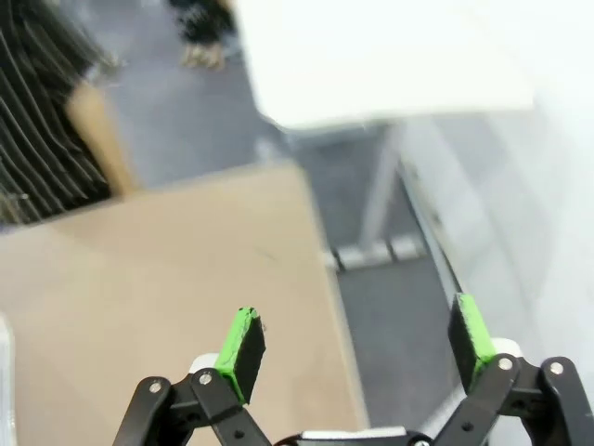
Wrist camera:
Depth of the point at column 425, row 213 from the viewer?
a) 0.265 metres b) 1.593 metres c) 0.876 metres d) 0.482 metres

b

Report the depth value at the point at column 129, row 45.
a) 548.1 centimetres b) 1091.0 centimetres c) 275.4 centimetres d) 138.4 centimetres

c

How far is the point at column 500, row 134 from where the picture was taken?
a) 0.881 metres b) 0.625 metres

a

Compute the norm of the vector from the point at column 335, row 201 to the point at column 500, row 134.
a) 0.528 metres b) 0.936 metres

b

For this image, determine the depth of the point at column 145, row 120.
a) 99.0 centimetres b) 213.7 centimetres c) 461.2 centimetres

b

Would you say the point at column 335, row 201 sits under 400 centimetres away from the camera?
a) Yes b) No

a

